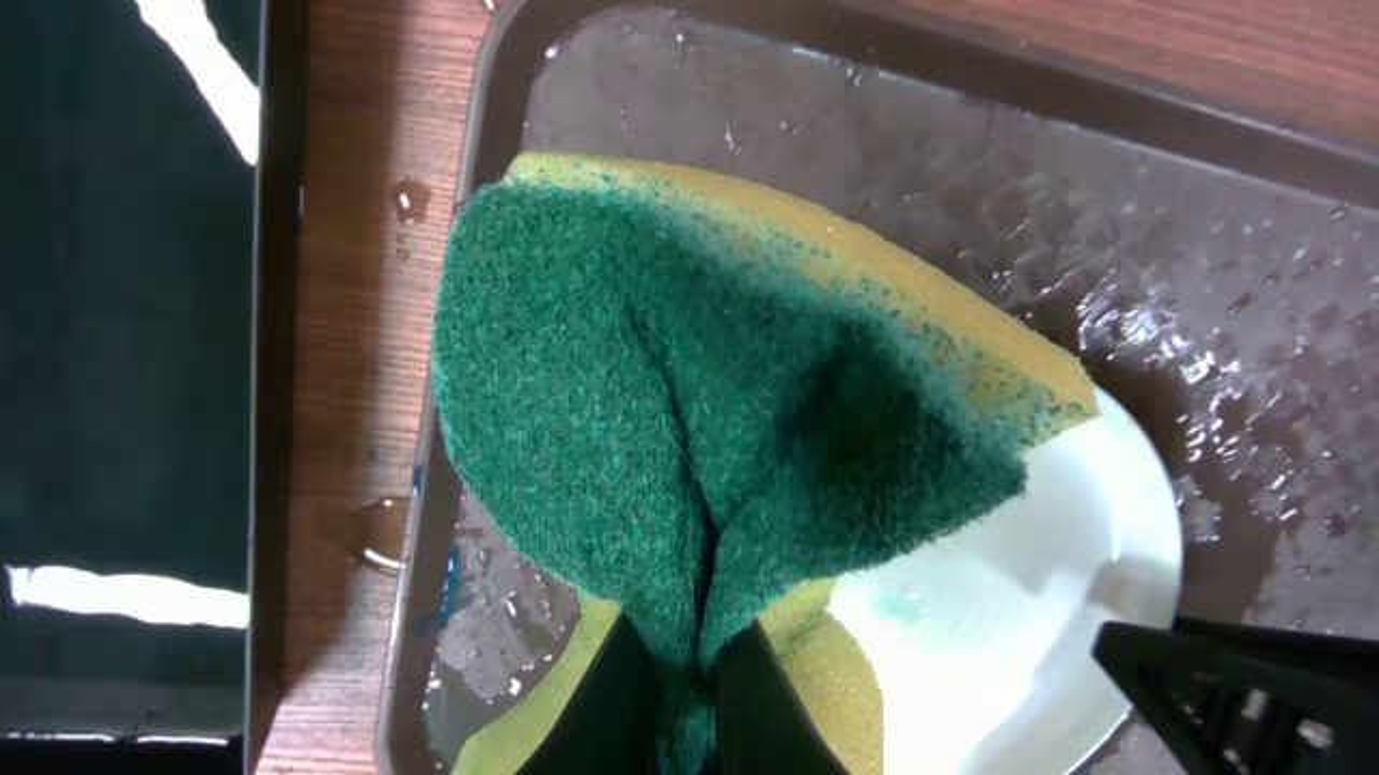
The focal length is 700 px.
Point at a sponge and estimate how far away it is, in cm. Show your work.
Pixel: (748, 405)
Edges: (516, 160), (870, 565)
Span in the image = sqrt((870 - 516)^2 + (565 - 160)^2) = 538 px
Physical span: about 7.0 cm
Distance = focal length * physical span / span in the image = 700 * 7.0 / 538 = 9.1 cm
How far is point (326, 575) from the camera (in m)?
0.229
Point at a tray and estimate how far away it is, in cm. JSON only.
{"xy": [1155, 222], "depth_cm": 23.2}
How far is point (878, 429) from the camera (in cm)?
8.5
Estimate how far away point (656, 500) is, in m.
0.086
